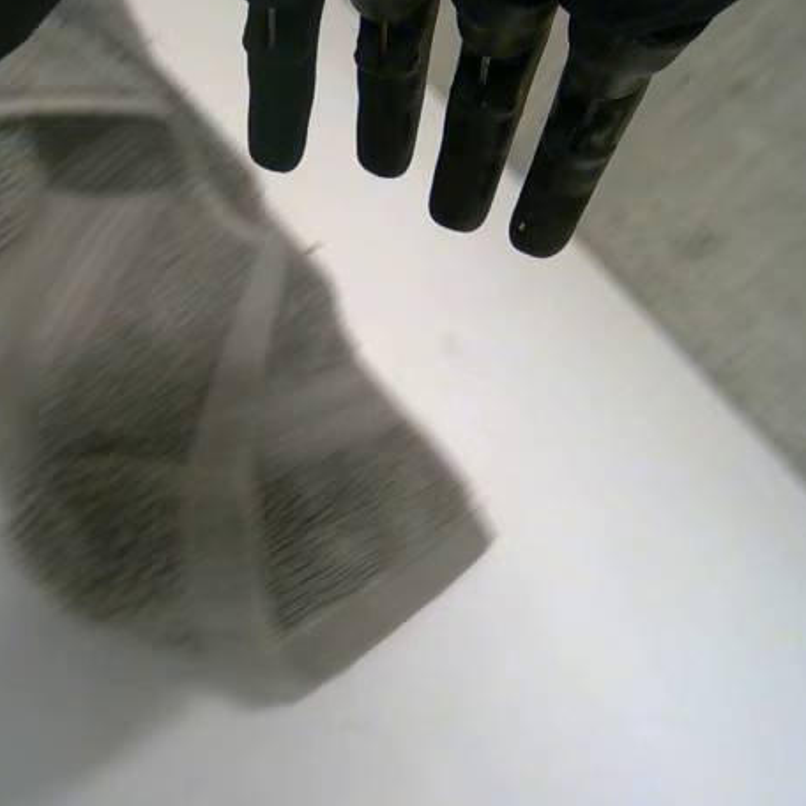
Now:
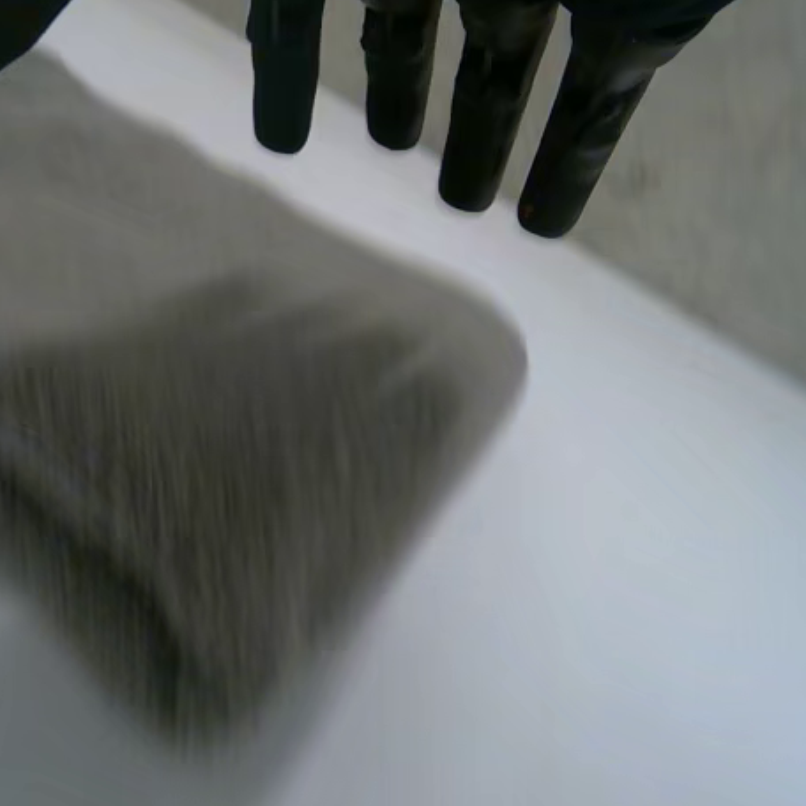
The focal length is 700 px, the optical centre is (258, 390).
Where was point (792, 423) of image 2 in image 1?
[782, 514]
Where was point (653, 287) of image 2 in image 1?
[688, 351]
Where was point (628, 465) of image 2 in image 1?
[592, 512]
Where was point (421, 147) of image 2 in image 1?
hidden
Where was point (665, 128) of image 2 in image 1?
[740, 200]
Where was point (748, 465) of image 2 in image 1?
[716, 541]
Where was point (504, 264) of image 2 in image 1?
[542, 297]
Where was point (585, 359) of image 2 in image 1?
[589, 405]
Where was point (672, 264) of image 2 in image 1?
[713, 334]
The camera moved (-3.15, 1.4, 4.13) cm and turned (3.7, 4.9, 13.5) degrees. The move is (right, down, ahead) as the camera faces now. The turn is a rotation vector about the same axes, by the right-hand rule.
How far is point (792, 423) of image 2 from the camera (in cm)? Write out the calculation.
Match in image 1: (782, 514)
Lens distortion: small
Corrected for the turn = (782, 514) rotated by (-3.7, -4.9, -13.5) degrees = (716, 439)
Parallax in x = 716 - 792 = -76 px
Pixels from centre = 716 - 258 = 458 px
Depth = (focal length * move right - pixels from centre * move ahead) / parallax = (700 * (-3.15) - 458 * 4.13) / (-76) = (-2205 - 1891.54) / (-76) = -4096.54 / (-76) = 53.9 cm
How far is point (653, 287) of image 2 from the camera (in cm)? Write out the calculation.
Match in image 1: (688, 351)
Lens distortion: small
Corrected for the turn = (688, 351) rotated by (-3.7, -4.9, -13.5) degrees = (593, 309)
Parallax in x = 593 - 653 = -60 px
Pixels from centre = 593 - 258 = 335 px
Depth = (focal length * move right - pixels from centre * move ahead) / parallax = (700 * (-3.15) - 335 * 4.13) / (-60) = (-2205 - 1383.55) / (-60) = -3588.55 / (-60) = 59.8 cm
